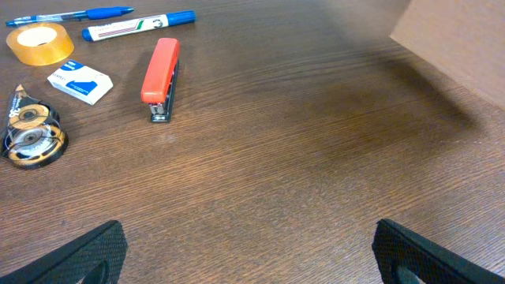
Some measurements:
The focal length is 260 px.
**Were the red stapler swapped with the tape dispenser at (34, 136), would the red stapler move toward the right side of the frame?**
No

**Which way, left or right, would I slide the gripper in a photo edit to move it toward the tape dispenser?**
Left

